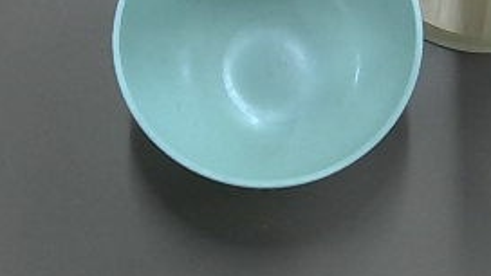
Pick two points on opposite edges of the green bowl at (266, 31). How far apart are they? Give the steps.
Actual size ≈ 13.4 cm
Edges: (112, 39), (421, 39)
Size in the image = 421 - 112 = 309 px
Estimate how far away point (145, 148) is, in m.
0.410
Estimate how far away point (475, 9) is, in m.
0.415
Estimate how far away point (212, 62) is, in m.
0.405
